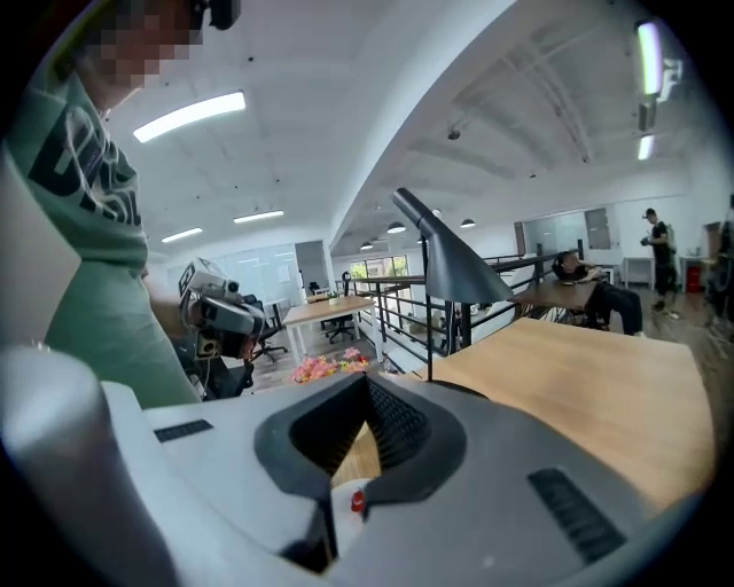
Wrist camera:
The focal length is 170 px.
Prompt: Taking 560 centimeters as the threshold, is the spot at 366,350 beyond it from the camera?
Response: no

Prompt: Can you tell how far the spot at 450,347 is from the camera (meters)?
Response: 1.101 meters

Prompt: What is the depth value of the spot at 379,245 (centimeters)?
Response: 645.6 centimeters

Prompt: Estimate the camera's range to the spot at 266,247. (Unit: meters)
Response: 4.500 meters

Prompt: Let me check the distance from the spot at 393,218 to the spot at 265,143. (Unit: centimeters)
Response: 487.5 centimeters

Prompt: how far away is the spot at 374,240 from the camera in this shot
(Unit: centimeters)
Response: 645.7 centimeters

